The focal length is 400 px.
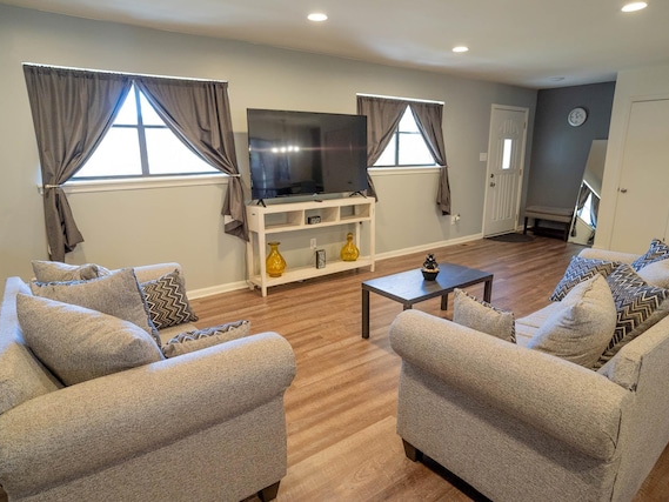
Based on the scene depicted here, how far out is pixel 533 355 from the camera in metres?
1.29

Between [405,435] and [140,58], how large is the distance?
134 inches

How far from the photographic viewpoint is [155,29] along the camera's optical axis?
3.34 metres

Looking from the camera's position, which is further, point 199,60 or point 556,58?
point 556,58

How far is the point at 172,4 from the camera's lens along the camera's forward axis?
2.74 meters

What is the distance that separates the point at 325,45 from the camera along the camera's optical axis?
12.5 ft

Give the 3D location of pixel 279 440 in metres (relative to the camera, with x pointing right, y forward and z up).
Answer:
(-0.21, 1.52, -0.71)

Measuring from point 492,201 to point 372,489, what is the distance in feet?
18.4

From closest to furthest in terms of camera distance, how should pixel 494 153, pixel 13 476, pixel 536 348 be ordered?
pixel 13 476 < pixel 536 348 < pixel 494 153

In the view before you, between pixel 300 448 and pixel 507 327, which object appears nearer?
pixel 507 327

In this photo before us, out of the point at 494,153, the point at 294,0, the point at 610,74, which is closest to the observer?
the point at 294,0

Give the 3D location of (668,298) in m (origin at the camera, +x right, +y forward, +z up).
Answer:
(1.27, 1.49, -0.18)

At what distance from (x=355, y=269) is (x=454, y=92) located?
2860mm

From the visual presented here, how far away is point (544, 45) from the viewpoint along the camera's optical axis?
12.1 feet

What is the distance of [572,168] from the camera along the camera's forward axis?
629 cm

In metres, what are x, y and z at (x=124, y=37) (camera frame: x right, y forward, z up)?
(-1.66, 3.23, 1.69)

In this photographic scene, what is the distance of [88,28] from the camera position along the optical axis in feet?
10.2

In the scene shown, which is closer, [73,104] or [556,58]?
[73,104]

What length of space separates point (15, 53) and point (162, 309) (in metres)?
2.28

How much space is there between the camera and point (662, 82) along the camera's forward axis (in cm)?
460

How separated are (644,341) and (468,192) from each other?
5.02m

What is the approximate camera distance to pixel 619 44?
11.9ft

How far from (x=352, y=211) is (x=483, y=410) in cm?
352
